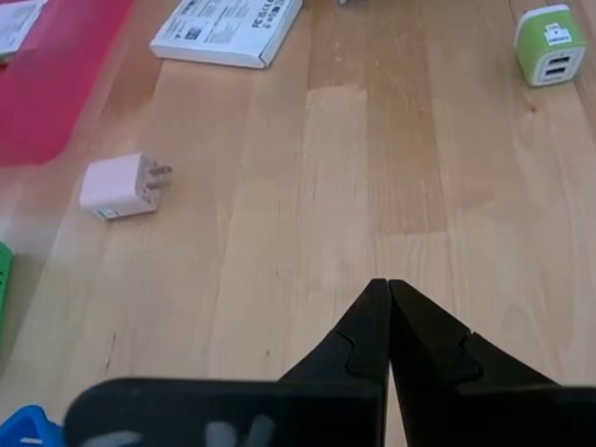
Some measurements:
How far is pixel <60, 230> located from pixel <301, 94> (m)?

0.208

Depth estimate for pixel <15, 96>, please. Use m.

0.319

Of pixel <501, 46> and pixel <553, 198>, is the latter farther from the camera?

No.

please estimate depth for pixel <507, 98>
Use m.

0.264

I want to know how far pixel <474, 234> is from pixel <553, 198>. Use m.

0.052

